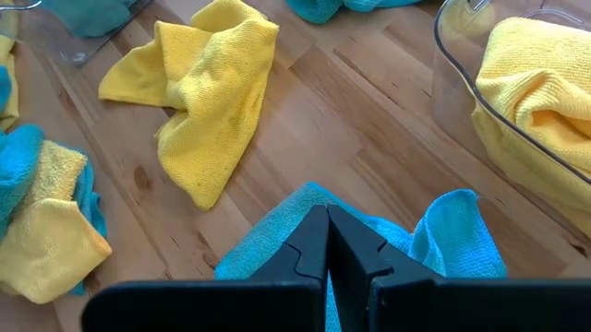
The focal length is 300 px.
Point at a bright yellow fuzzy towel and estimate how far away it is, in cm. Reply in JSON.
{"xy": [198, 72], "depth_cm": 28.9}
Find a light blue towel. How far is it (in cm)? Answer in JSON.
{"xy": [450, 244], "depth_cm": 18.0}
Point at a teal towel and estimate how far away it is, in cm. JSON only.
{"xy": [21, 142], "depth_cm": 30.6}
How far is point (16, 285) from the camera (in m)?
0.27
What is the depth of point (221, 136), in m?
0.30
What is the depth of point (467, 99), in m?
0.26
